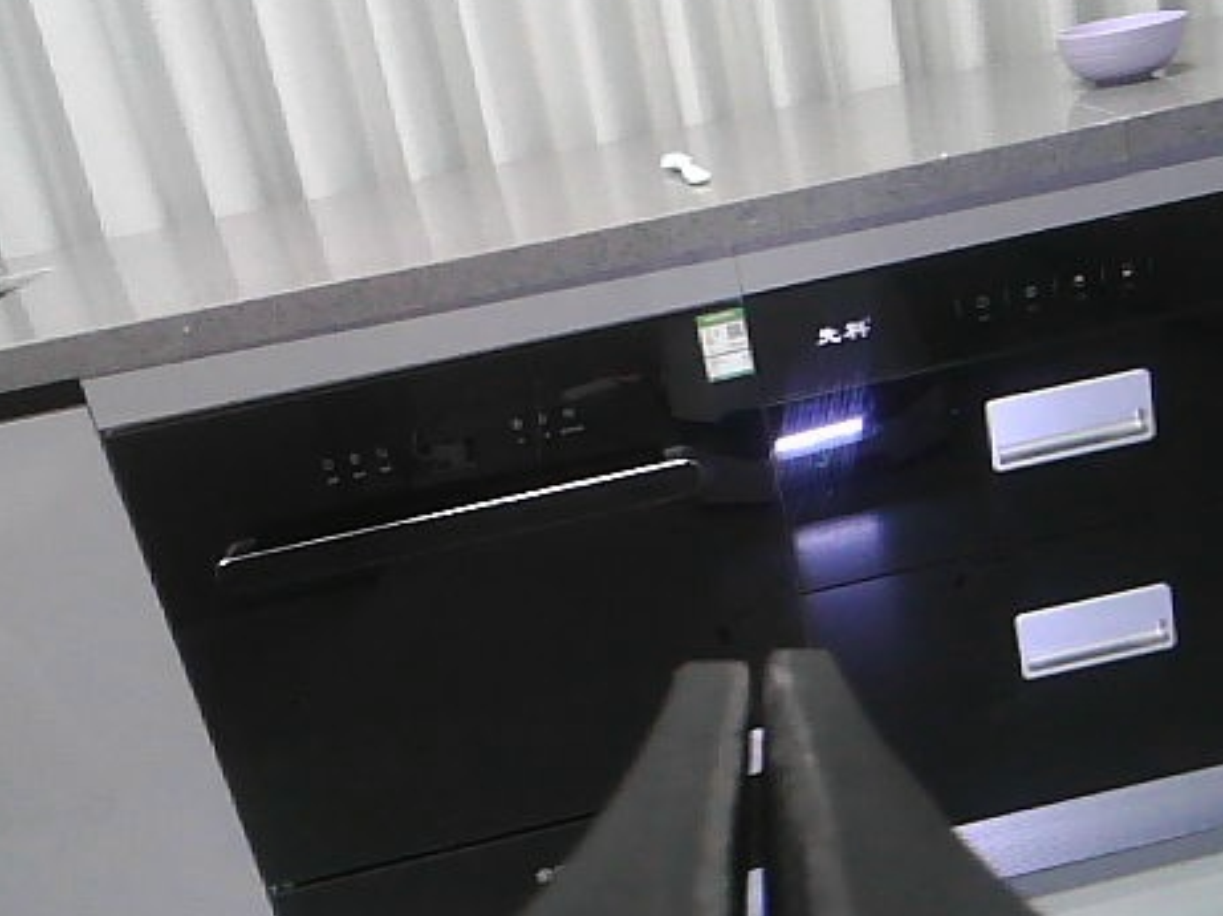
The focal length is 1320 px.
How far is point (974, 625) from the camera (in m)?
1.374
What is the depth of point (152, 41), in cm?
172.4
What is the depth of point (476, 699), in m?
1.319
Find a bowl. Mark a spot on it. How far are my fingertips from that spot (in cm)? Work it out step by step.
Where the fingertips would meet: pixel (748, 747), depth ≈ 12.0 cm
Bowl: pixel (1110, 51), depth ≈ 136.0 cm
Forward = object depth - fingertip depth = 136.0 - 12.0 = 124.0 cm
Right of the fingertips ≈ 37.5 cm
Down from the fingertips ≈ -40.7 cm
Total distance = √(forward² + right² + down²) = √(124.0² + 37.5² + (-40.7)²) = 135.8 cm
